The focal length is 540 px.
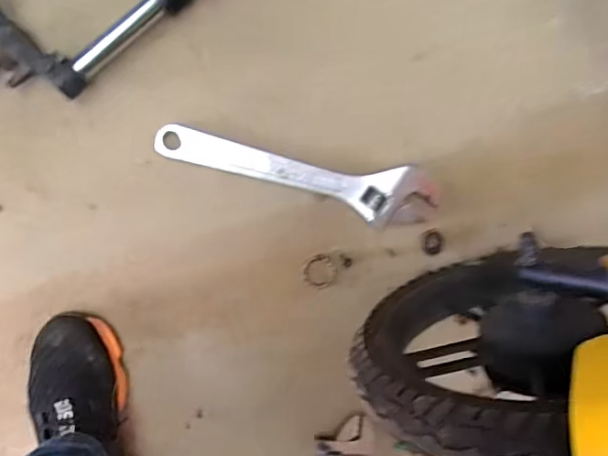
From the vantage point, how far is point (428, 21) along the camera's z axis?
0.709 m

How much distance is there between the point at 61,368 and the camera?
60.1 centimetres

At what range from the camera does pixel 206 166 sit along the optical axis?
0.670m

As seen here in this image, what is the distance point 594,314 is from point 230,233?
0.417 m

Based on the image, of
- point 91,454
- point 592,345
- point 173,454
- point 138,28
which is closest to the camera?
point 592,345

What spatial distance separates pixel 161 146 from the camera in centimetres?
65.7

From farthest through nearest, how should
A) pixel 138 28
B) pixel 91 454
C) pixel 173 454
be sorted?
pixel 173 454 → pixel 138 28 → pixel 91 454

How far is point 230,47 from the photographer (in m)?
0.653

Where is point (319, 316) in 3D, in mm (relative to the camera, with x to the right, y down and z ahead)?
(20, 115, 707)

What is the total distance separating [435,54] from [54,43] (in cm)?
47.9

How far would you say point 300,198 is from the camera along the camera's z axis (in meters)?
0.683

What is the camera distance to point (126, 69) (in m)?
0.639

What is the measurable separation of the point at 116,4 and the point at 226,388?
51.8cm

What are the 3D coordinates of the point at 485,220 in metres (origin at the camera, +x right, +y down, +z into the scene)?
(0.249, -0.011, 0.743)

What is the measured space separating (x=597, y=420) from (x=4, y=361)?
24.92 inches

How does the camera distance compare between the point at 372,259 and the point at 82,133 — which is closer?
the point at 82,133

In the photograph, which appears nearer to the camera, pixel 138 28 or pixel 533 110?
pixel 138 28

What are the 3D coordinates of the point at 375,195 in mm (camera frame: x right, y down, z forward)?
(92, -42, 695)

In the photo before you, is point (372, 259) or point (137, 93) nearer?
point (137, 93)

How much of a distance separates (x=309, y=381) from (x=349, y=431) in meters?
0.086

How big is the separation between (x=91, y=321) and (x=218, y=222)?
0.189 metres

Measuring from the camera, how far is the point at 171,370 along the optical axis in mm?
686

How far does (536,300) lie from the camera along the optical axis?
0.527 meters
